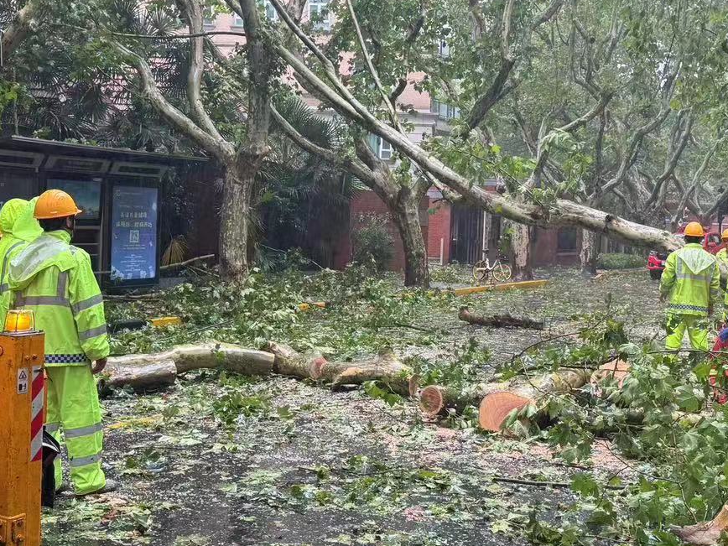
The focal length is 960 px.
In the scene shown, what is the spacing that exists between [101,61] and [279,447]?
9.78 m

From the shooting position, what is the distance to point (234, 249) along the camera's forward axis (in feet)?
53.9

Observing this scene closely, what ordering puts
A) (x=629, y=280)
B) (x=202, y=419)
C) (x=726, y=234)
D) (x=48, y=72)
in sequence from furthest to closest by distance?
(x=629, y=280) > (x=48, y=72) > (x=726, y=234) > (x=202, y=419)

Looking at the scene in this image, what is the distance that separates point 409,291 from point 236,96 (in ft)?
19.5

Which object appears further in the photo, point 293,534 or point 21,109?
point 21,109

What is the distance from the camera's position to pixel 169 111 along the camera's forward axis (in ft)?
53.9

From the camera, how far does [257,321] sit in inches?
480

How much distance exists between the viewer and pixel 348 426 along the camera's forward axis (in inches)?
314

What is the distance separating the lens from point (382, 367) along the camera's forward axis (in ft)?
30.0

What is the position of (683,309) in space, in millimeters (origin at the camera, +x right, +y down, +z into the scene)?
(2953, 341, 8666)

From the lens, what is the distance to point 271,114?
1874 cm

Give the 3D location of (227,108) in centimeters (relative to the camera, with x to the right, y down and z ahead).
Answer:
(-278, -339, 1996)

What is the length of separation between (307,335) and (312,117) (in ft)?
34.2

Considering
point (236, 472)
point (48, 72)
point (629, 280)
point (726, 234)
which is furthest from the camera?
point (629, 280)

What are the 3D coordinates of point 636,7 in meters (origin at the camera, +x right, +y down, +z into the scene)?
(5.54, -5.40, 18.96)

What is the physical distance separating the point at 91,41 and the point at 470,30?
10.6m

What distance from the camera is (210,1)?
57.9 ft

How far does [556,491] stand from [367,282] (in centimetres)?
1035

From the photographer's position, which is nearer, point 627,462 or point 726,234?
point 627,462

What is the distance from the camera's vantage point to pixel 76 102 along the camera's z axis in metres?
18.0

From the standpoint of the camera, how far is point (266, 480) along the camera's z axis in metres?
6.44

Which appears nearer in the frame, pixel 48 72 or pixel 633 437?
pixel 633 437

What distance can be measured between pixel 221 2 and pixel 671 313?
13280mm
